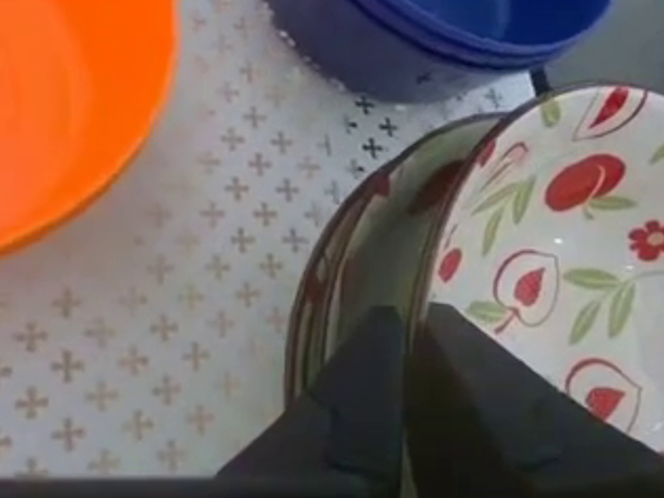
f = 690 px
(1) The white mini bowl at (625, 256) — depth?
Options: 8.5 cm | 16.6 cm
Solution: 16.6 cm
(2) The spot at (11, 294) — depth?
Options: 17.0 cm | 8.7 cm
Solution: 17.0 cm
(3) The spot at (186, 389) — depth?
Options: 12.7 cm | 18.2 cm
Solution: 18.2 cm
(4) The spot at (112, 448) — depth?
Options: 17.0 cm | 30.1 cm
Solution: 17.0 cm
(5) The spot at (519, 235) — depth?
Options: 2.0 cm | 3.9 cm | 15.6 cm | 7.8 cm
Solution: 15.6 cm
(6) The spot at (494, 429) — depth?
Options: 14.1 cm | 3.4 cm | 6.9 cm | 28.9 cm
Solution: 6.9 cm
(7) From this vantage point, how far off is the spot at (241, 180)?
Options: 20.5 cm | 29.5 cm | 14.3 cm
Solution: 20.5 cm
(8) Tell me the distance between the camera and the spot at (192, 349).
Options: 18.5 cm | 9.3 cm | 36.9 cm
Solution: 18.5 cm
